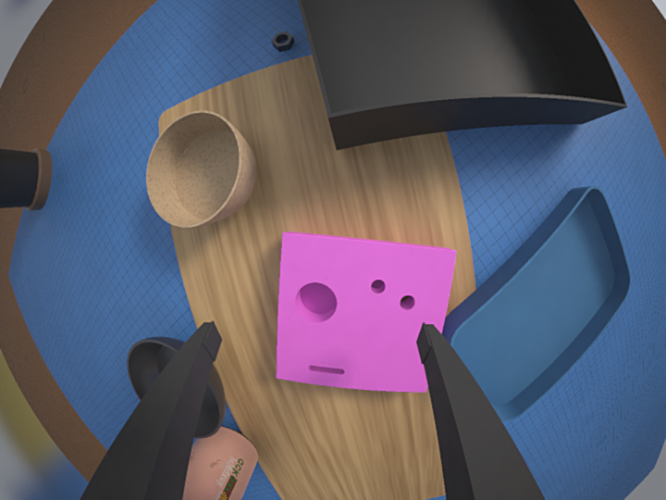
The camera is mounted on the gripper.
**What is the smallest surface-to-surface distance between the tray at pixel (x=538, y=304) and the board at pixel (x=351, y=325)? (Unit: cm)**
0.6

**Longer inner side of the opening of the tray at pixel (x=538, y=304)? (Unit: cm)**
19.1

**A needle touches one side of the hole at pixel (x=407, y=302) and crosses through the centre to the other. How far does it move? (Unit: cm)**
1.0

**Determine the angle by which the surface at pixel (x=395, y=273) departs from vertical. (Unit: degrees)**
90

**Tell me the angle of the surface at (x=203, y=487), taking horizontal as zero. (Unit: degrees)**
90

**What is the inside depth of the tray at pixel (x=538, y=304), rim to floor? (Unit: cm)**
2.3

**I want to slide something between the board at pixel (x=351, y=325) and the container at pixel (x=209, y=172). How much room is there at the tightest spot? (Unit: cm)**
3.7

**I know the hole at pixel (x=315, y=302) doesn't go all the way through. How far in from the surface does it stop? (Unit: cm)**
1.8

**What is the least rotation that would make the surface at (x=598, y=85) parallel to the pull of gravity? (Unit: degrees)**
0

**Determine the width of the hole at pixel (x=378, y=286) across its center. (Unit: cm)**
0.9

